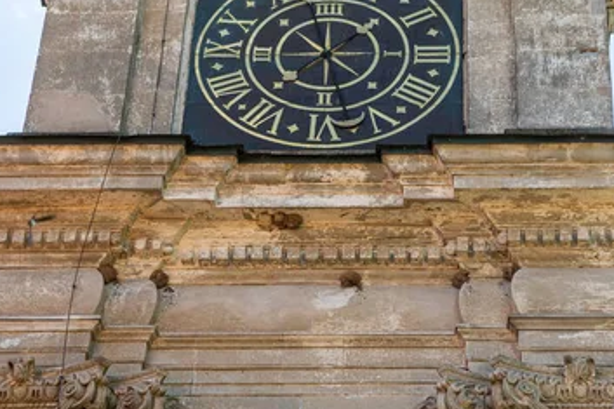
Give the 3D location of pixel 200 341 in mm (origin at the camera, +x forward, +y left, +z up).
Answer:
(14304, 610, -789)

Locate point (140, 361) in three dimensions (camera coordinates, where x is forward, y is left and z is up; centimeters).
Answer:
(1413, 95, -89)

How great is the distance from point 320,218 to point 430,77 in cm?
170

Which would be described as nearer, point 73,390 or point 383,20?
point 73,390

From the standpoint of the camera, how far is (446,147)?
14.7 meters

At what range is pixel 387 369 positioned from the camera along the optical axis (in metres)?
14.1

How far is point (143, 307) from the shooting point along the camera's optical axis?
1444 centimetres

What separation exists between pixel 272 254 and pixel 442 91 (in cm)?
189

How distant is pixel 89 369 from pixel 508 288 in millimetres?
2480

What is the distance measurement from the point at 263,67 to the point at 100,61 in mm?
1055

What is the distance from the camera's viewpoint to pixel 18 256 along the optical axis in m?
14.6

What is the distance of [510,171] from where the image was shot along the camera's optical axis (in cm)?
1454

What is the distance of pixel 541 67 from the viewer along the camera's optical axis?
15.7 meters

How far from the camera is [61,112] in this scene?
51.4ft

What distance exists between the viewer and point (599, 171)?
47.4 feet

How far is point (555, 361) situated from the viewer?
13.8 m

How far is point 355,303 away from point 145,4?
10.2 ft

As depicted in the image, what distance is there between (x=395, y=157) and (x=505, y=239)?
2.78 ft

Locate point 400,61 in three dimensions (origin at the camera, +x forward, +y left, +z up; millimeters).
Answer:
(16070, -609, 924)
